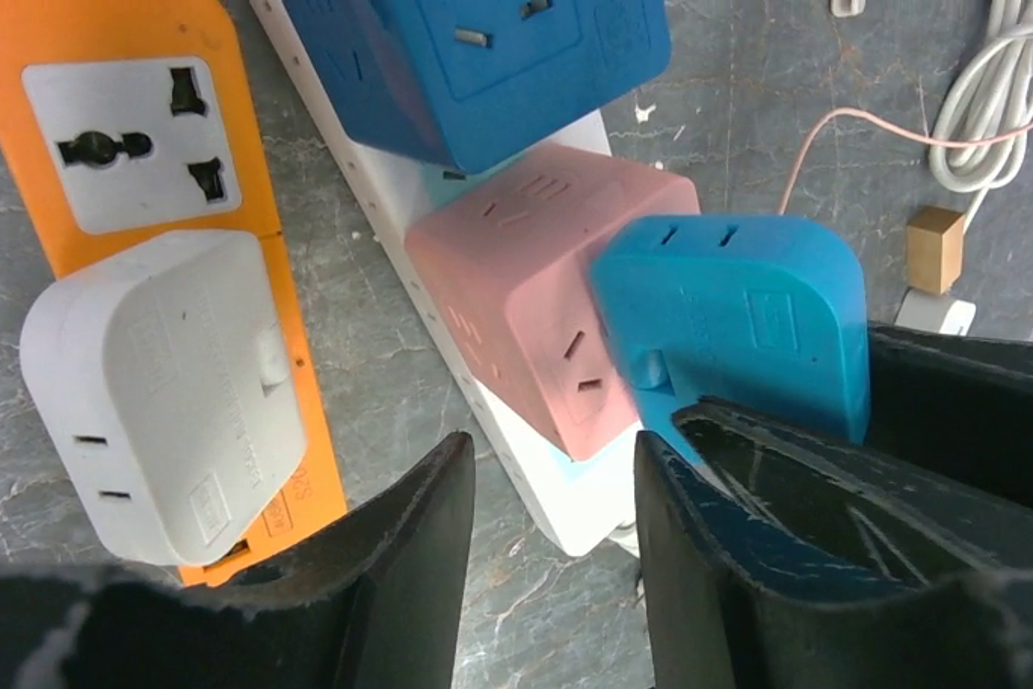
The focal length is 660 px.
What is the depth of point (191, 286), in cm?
12.9
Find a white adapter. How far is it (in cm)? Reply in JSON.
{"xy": [156, 361], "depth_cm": 12.1}
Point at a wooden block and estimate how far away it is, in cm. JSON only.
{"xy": [934, 233], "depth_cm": 40.7}
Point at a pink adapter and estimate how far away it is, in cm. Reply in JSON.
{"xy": [503, 250], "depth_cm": 15.2}
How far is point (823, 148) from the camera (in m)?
0.337
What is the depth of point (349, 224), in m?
0.205
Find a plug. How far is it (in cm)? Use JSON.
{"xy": [730, 293], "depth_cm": 12.4}
